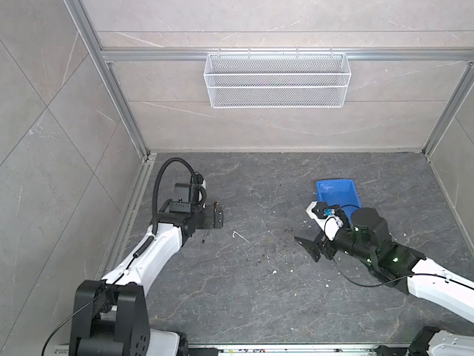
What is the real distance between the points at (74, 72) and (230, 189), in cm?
59.0
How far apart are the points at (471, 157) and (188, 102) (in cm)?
101.0
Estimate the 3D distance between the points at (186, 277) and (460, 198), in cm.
100.7
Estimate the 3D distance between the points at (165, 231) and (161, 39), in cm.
63.5
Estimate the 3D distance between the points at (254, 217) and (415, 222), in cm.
55.6
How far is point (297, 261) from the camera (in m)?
0.93
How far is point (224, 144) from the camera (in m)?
1.26
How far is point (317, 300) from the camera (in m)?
0.86
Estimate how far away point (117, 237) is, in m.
1.04
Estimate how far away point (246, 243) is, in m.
0.97
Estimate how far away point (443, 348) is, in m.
0.61
